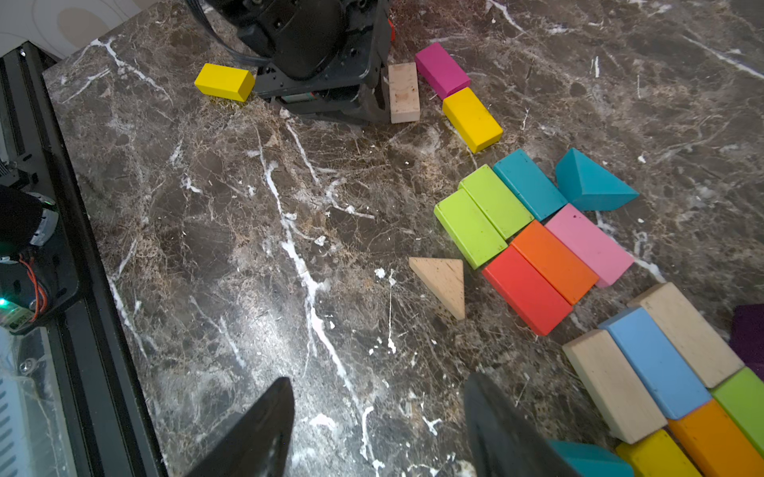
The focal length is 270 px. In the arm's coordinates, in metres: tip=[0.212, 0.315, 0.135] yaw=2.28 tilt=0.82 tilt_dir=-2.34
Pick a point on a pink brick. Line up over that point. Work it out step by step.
Pink brick: at (588, 244)
Going straight down, the gripper lands at: (396, 364)
Error right in the picture ~ 0.151 m
Error up in the picture ~ 0.082 m
Picture right, in the arm's axes = (cos(yaw), sin(yaw)) = (cos(2.28), sin(2.28)) = (-0.651, 0.759)
Picture up, in the arm's axes = (-sin(yaw), cos(yaw)) = (-0.759, -0.651)
Move = error right * picture right + error up * picture up = 0.151 * (-0.651, 0.759) + 0.082 * (-0.759, -0.651) = (-0.161, 0.061) m
Goal = tip + move = (0.212, 0.315) + (-0.161, 0.061) = (0.051, 0.376) m
Length of the move = sqrt((-0.161)**2 + 0.061**2) = 0.172 m
Already lined up (within 0.02 m)? 0.172 >= 0.02, so no
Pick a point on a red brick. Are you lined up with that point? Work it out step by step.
Red brick: at (528, 289)
Going straight down, the gripper lands at: (396, 364)
Error right in the picture ~ 0.102 m
Error up in the picture ~ 0.051 m
Picture right, in the arm's axes = (cos(yaw), sin(yaw)) = (cos(2.28), sin(2.28)) = (-0.651, 0.759)
Picture up, in the arm's axes = (-sin(yaw), cos(yaw)) = (-0.759, -0.651)
Move = error right * picture right + error up * picture up = 0.102 * (-0.651, 0.759) + 0.051 * (-0.759, -0.651) = (-0.105, 0.044) m
Goal = tip + move = (0.212, 0.315) + (-0.105, 0.044) = (0.107, 0.359) m
Length of the move = sqrt((-0.105)**2 + 0.044**2) = 0.114 m
Lined up (within 0.02 m)? 0.114 >= 0.02, so no
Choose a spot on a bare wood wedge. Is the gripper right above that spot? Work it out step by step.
Bare wood wedge: at (443, 286)
Going straight down, the gripper lands at: (396, 364)
Error right in the picture ~ 0.036 m
Error up in the picture ~ 0.052 m
Picture right, in the arm's axes = (cos(yaw), sin(yaw)) = (cos(2.28), sin(2.28)) = (-0.651, 0.759)
Picture up, in the arm's axes = (-sin(yaw), cos(yaw)) = (-0.759, -0.651)
Move = error right * picture right + error up * picture up = 0.036 * (-0.651, 0.759) + 0.052 * (-0.759, -0.651) = (-0.063, -0.007) m
Goal = tip + move = (0.212, 0.315) + (-0.063, -0.007) = (0.149, 0.308) m
Length of the move = sqrt((-0.063)**2 + (-0.007)**2) = 0.063 m
Lined up (within 0.02 m)? 0.063 >= 0.02, so no
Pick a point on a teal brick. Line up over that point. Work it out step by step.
Teal brick: at (529, 184)
Going straight down, the gripper lands at: (396, 364)
Error right in the picture ~ 0.116 m
Error up in the picture ~ 0.134 m
Picture right, in the arm's axes = (cos(yaw), sin(yaw)) = (cos(2.28), sin(2.28)) = (-0.651, 0.759)
Picture up, in the arm's axes = (-sin(yaw), cos(yaw)) = (-0.759, -0.651)
Move = error right * picture right + error up * picture up = 0.116 * (-0.651, 0.759) + 0.134 * (-0.759, -0.651) = (-0.177, 0.001) m
Goal = tip + move = (0.212, 0.315) + (-0.177, 0.001) = (0.035, 0.316) m
Length of the move = sqrt((-0.177)**2 + 0.001**2) = 0.177 m
Already lined up (within 0.02 m)? 0.177 >= 0.02, so no
